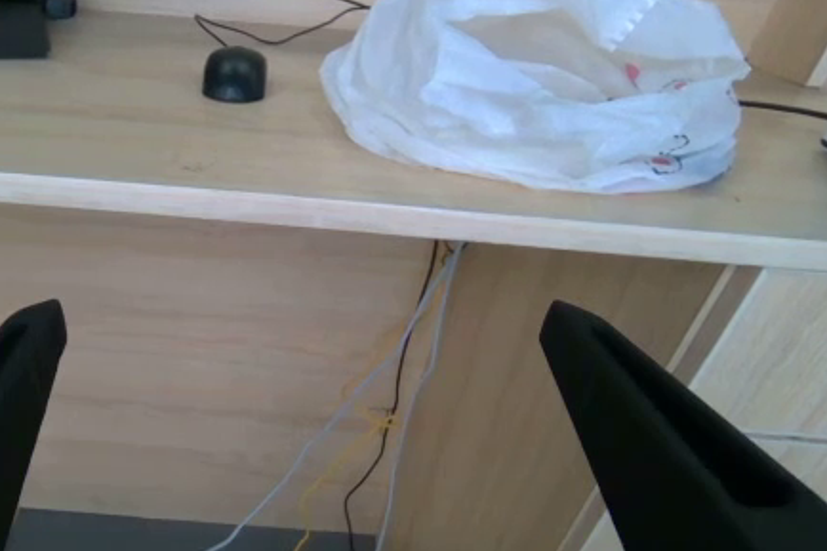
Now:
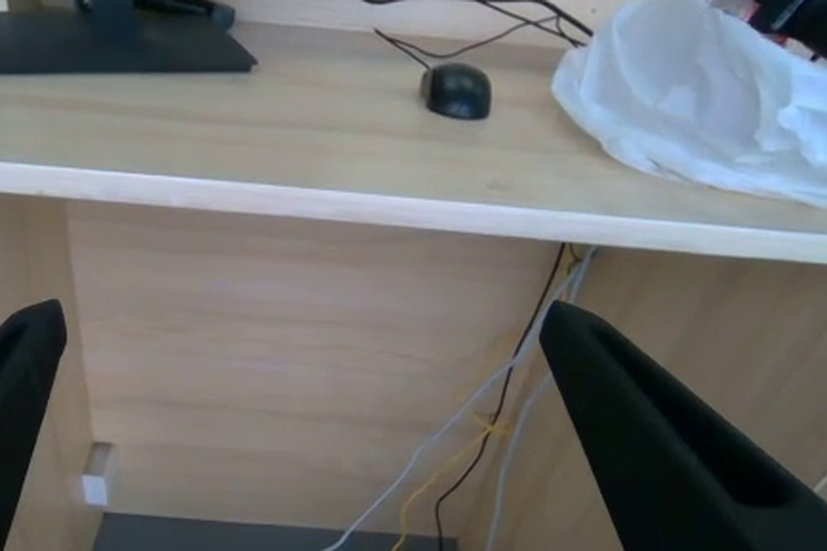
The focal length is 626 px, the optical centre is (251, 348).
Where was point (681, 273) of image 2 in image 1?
[521, 264]
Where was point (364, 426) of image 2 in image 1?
[264, 420]
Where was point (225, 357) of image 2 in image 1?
[117, 349]
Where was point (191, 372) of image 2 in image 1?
[85, 365]
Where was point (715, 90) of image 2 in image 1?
[412, 68]
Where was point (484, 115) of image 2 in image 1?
[258, 98]
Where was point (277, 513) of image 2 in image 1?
[189, 508]
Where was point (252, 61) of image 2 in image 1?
[47, 48]
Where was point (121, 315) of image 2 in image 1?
[8, 307]
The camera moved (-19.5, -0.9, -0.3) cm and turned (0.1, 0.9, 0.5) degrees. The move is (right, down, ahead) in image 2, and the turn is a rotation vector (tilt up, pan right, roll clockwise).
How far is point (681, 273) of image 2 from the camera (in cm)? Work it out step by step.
Match in image 1: (521, 264)
Lens distortion: too large to triangulate
Estimated depth ≈ 67.8 cm
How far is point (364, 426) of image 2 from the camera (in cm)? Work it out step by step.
Match in image 1: (264, 420)
Lens distortion: small
Without the rotation = (264, 420) rotated by (-0.1, -0.9, -0.5) degrees = (255, 421)
Disparity in x = 255 - 364 = -109 px
Pixels from centre = 255 - 251 = 4 px
Depth = (focal length · move right - pixels from centre · move ahead) / disparity = (626 · (-19.5) - 4 · (-0.3)) / (-109) = (-12207 - (-1.2)) / (-109) = -12205.8 / (-109) = 112.0 cm
